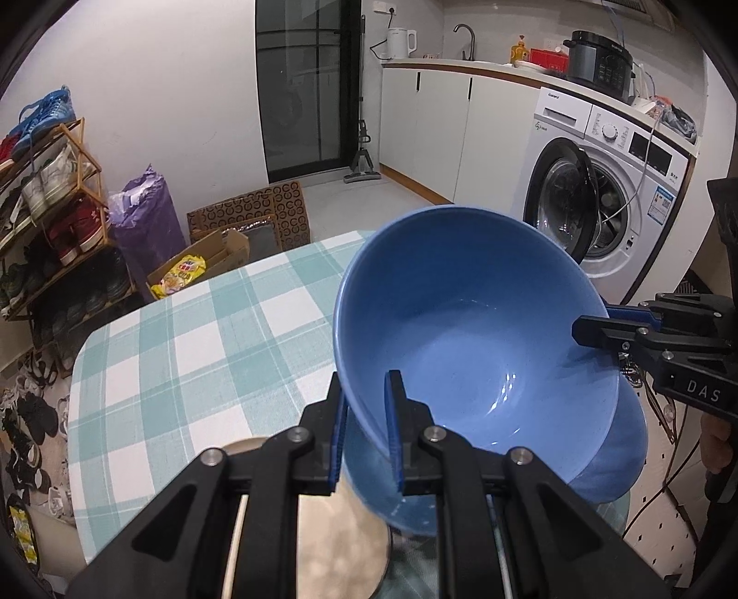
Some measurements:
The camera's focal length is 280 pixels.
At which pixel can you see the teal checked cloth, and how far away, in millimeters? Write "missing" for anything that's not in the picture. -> (185, 346), 352 millimeters
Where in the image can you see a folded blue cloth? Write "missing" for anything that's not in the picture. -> missing
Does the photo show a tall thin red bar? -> no
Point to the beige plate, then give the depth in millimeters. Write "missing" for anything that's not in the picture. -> (332, 530), 202 millimeters
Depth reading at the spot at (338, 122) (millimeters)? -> Close to 1612 millimeters.
